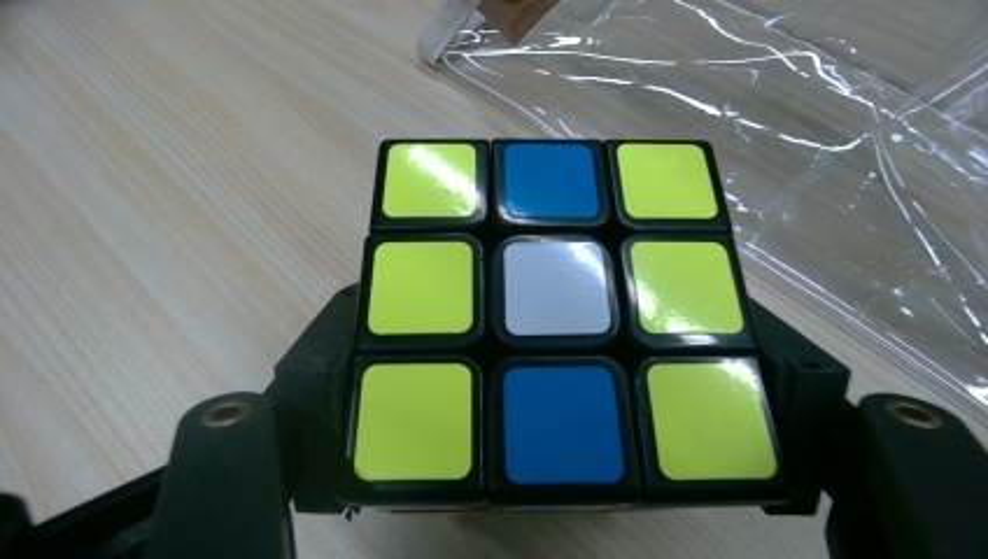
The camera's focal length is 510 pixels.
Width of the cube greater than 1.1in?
yes

